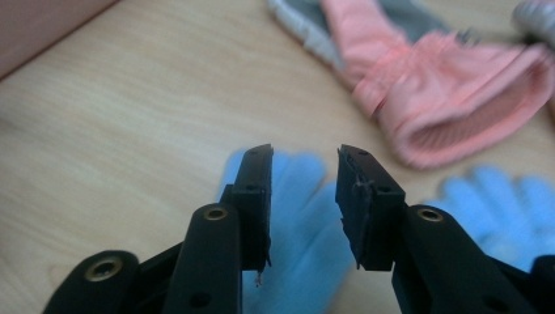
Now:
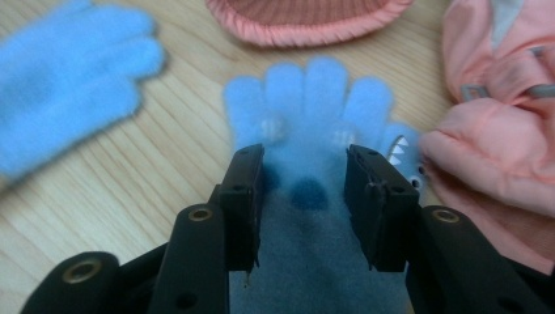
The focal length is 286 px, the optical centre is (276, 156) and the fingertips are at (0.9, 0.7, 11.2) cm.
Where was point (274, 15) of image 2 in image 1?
[441, 141]
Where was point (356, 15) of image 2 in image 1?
[498, 122]
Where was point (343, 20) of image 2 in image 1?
[489, 129]
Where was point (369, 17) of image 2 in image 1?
[509, 120]
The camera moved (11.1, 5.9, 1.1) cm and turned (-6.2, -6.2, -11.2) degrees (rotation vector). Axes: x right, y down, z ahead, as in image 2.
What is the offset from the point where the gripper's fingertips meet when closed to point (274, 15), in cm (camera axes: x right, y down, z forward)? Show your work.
Match in image 1: (441, 141)
Lens distortion: small
Without the rotation = (441, 141) rotated by (6.2, 6.2, 11.2) degrees = (489, 146)
Parallax in x = 489 - 274 = 215 px
Pixels from centre = 489 - 276 = 213 px
Depth = (focal length × move right - pixels from centre × move ahead) / parallax = (286 × 11.1 - 213 × 1.1) / 215 = (3174.6 - 234.3) / 215 = 2940.3 / 215 = 13.7 cm
Right of the camera = (x - centre x) × depth / focal length = (274 - 276) × 13.7 / 286 = -0.1 cm
Down from the camera = (y - centre y) × depth / focal length = (15 - 156) × 13.7 / 286 = -6.8 cm
From the fingertips = (right, down, depth) - fingertips = (-0.1, -6.8, 13.7) - (0.9, 0.7, 11.2) = (-1.0, -7.5, 2.5) cm
Would the fingertips close on that exact spot? no
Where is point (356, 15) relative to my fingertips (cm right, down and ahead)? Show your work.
Match in image 1: (498, 122)
Lens distortion: small
Without the rotation = (498, 122) rotated by (6.2, 6.2, 11.2) degrees = (561, 138)
Parallax in x = 561 - 356 = 205 px
Pixels from centre = 561 - 276 = 285 px
Depth = (focal length × move right - pixels from centre × move ahead) / parallax = (286 × 11.1 - 285 × 1.1) / 205 = (3174.6 - 313.5) / 205 = 2861.1 / 205 = 14.0 cm
Right of the camera = (x - centre x) × depth / focal length = (356 - 276) × 14.0 / 286 = 3.9 cm
Down from the camera = (y - centre y) × depth / focal length = (15 - 156) × 14.0 / 286 = -6.9 cm
From the fingertips = (right, down, depth) - fingertips = (3.9, -6.9, 14.0) - (0.9, 0.7, 11.2) = (3.0, -7.6, 2.8) cm
Would the fingertips close on that exact spot? no
